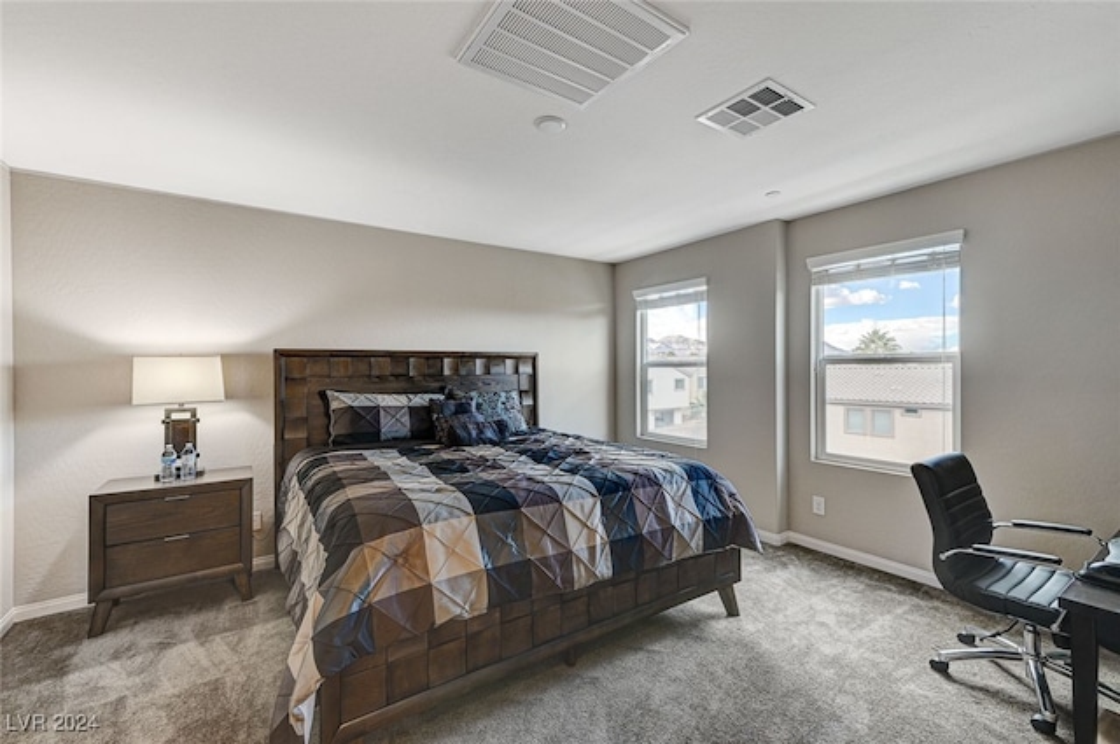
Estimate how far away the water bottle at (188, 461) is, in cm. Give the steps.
Opposite edges: (189, 442), (189, 479)
Physical size ≈ 22.2 cm
Size in the image = 479 − 442 = 37 px
Focal length ≈ 500 px
Depth = focal length × physical size ÷ size in the image = 500 × 22.2 ÷ 37 = 300.0 cm
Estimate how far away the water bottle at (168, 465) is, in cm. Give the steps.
Opposite edges: (170, 444), (166, 482)
Physical size ≈ 21.6 cm
Size in the image = √((170 − 166)² + (482 − 444)²) = 38 px
Depth = focal length × physical size ÷ size in the image = 500 × 21.6 ÷ 38 = 284.2 cm
